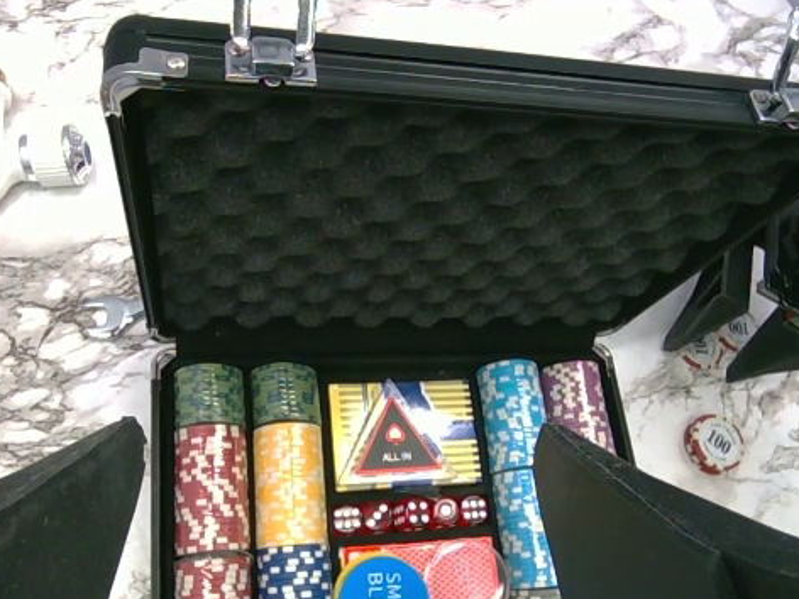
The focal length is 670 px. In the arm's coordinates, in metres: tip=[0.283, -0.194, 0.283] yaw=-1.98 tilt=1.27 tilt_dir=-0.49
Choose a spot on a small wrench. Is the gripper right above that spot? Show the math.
Small wrench: at (121, 312)
Spot straight below the gripper: (258, 550)
Offset right in the image ≈ -0.092 m
Offset up in the image ≈ 0.147 m
Image right, in the arm's axes = (cos(yaw), sin(yaw)) = (cos(-1.98), sin(-1.98)) = (-0.398, -0.917)
Image up, in the arm's axes = (-sin(yaw), cos(yaw)) = (0.917, -0.398)
Move = offset right × image right + offset up × image up = -0.092 × (-0.398, -0.917) + 0.147 × (0.917, -0.398) = (0.171, 0.026) m
Target = tip + move = (0.283, -0.194) + (0.171, 0.026) = (0.454, -0.168) m
Distance to move = √(0.171² + 0.026²) = 0.173 m
Lined up (within 0.02 m)? 0.173 ≥ 0.02, so no
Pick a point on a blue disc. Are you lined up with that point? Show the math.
Blue disc: at (385, 594)
Spot straight below the gripper: (258, 550)
Offset right in the image ≈ 0.070 m
Offset up in the image ≈ -0.022 m
Image right, in the arm's axes = (cos(yaw), sin(yaw)) = (cos(-1.98), sin(-1.98)) = (-0.398, -0.917)
Image up, in the arm's axes = (-sin(yaw), cos(yaw)) = (0.917, -0.398)
Move = offset right × image right + offset up × image up = 0.070 × (-0.398, -0.917) + (-0.022) × (0.917, -0.398) = (-0.048, -0.055) m
Target = tip + move = (0.283, -0.194) + (-0.048, -0.055) = (0.235, -0.249) m
Distance to move = √((-0.048)² + (-0.055)²) = 0.073 m
Lined up (within 0.02 m)? 0.073 ≥ 0.02, so no
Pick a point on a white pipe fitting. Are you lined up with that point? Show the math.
White pipe fitting: at (5, 163)
Spot straight below the gripper: (258, 550)
Offset right in the image ≈ -0.171 m
Offset up in the image ≈ 0.234 m
Image right, in the arm's axes = (cos(yaw), sin(yaw)) = (cos(-1.98), sin(-1.98)) = (-0.398, -0.917)
Image up, in the arm's axes = (-sin(yaw), cos(yaw)) = (0.917, -0.398)
Move = offset right × image right + offset up × image up = -0.171 × (-0.398, -0.917) + 0.234 × (0.917, -0.398) = (0.283, 0.064) m
Target = tip + move = (0.283, -0.194) + (0.283, 0.064) = (0.566, -0.130) m
Distance to move = √(0.283² + 0.064²) = 0.290 m
Lined up (within 0.02 m)? 0.290 ≥ 0.02, so no
